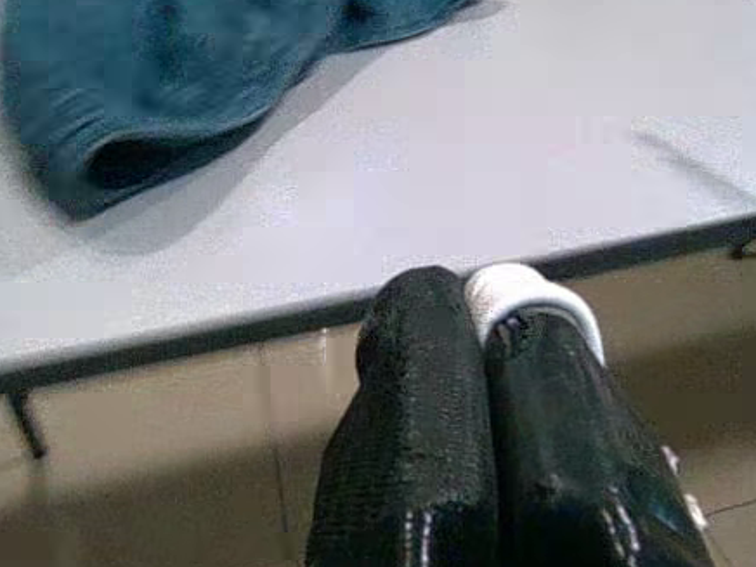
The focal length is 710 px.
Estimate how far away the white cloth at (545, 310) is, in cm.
8.6
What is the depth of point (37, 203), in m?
0.315
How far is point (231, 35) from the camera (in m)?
0.375
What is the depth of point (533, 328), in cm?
7.7
